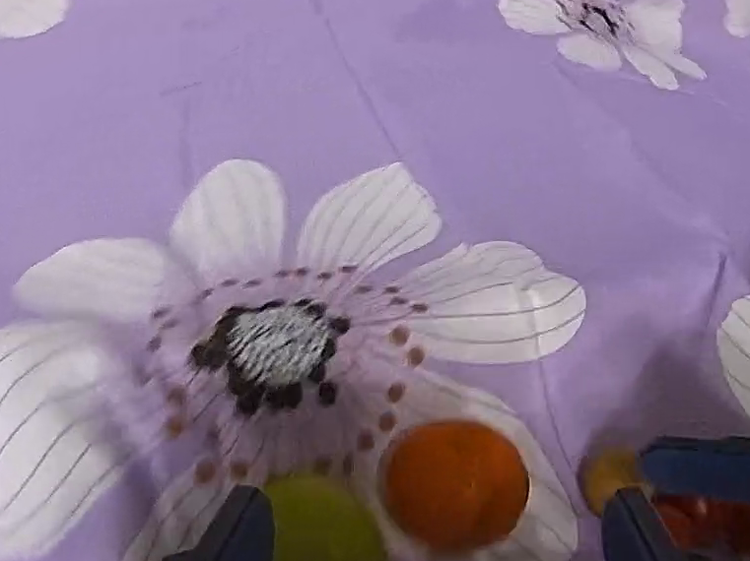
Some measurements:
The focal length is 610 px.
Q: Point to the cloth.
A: <346, 93>
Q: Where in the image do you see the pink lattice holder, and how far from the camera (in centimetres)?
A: I don't see any pink lattice holder in this image.
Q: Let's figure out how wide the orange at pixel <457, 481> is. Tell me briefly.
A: Edge to edge, the orange at pixel <457, 481> spans 4.4 cm.
